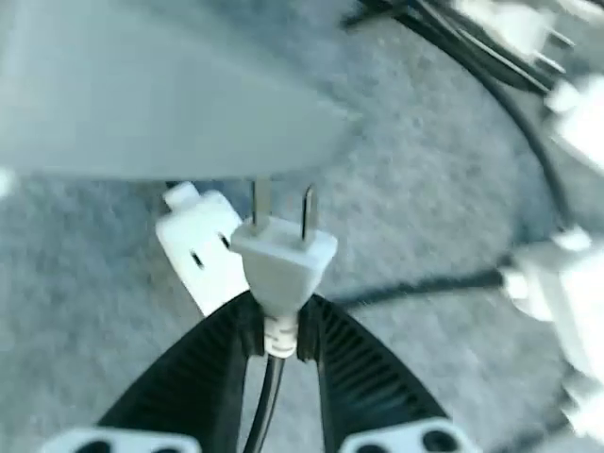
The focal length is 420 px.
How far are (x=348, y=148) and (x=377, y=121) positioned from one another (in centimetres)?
1.8

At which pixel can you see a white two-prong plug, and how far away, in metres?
(282,255), 0.101 metres

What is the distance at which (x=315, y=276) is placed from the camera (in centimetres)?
10.4

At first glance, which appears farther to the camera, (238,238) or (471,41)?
(471,41)

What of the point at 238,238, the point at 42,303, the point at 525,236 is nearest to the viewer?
the point at 238,238

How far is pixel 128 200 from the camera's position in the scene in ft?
0.559

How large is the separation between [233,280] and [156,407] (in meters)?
0.078

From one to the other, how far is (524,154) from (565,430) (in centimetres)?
13.4

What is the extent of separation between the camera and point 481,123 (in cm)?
19.1

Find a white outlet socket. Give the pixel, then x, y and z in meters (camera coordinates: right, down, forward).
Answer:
(199, 247), at (-0.042, 0.008, 0.157)

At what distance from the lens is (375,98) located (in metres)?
0.184

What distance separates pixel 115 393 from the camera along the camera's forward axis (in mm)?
172

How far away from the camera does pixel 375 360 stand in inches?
3.93

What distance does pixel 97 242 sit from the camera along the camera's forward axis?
169mm

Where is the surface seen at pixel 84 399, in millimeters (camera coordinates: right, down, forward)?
(-91, 69, 170)

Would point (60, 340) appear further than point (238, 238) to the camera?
Yes

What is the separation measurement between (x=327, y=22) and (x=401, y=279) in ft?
0.377

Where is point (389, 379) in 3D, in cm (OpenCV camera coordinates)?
(1.6, 3.3, 9.3)

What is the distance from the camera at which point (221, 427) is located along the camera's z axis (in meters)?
0.084
